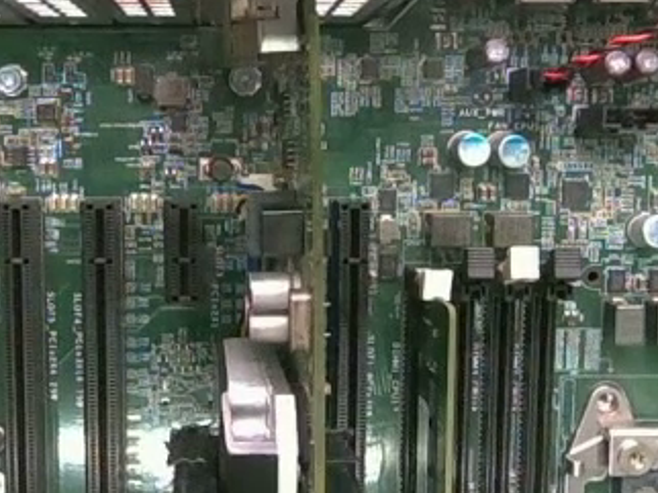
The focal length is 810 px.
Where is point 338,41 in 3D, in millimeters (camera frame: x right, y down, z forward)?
(2, -51, 200)

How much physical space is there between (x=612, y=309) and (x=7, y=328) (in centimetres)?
15.4

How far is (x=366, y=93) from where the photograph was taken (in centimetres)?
20.3

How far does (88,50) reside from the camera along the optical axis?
19.2cm

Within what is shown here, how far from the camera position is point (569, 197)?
213mm

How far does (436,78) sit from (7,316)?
124 millimetres

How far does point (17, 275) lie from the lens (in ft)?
0.638

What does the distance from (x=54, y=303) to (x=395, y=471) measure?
9.8cm

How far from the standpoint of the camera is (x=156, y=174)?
0.198m

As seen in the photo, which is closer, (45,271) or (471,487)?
(45,271)

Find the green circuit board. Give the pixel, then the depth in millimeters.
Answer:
(115, 121), 195 millimeters

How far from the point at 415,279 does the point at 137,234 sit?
0.069 m

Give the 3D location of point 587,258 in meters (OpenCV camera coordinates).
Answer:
(0.065, 0.003, 0.215)

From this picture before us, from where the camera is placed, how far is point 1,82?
0.621 ft

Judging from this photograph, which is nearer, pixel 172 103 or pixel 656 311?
pixel 172 103

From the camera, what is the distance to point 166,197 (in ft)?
0.655

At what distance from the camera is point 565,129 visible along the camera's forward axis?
0.691 ft
